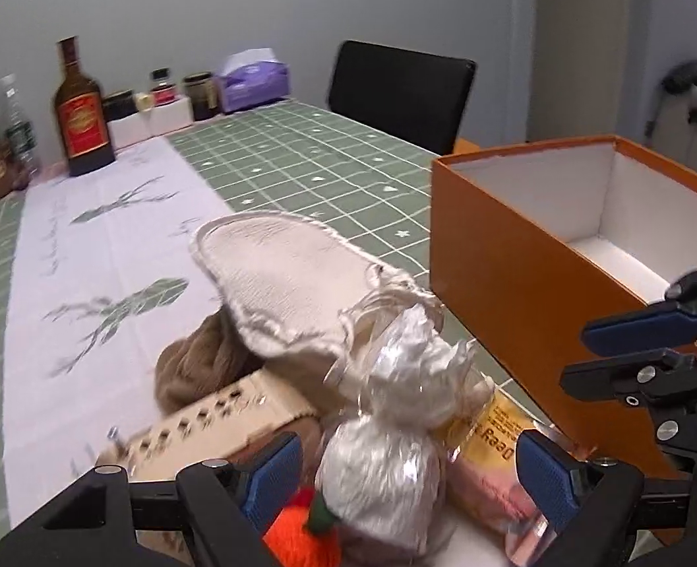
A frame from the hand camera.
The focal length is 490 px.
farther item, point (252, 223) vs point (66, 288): point (66, 288)
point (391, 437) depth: 20.4cm
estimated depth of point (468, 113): 142.4cm
